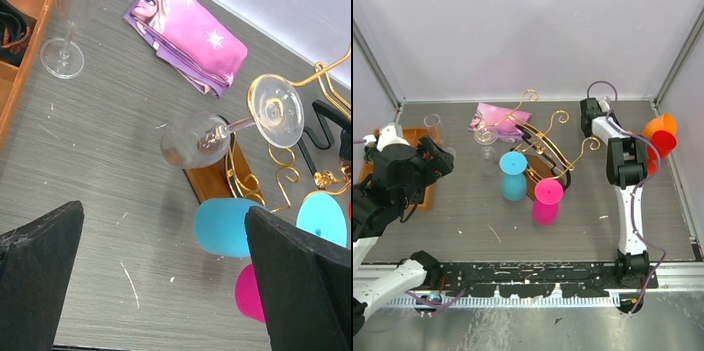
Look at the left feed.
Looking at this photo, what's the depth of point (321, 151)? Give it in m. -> 0.727 m.
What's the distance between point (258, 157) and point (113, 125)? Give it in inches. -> 12.5 in.
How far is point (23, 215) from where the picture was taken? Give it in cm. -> 39.9 cm.
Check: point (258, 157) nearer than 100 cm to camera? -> Yep.
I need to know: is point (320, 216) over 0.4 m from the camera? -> Nope.
